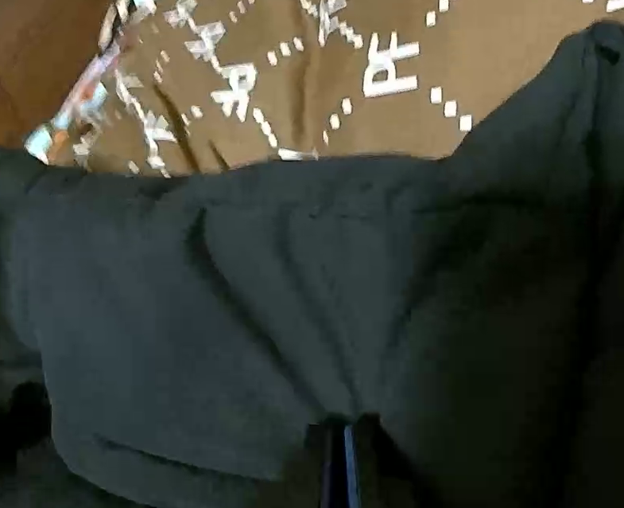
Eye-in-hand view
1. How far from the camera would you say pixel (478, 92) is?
around 163 mm
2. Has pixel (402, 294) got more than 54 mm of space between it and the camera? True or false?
true
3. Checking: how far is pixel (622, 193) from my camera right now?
around 91 mm
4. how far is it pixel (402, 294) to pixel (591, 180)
around 51 mm
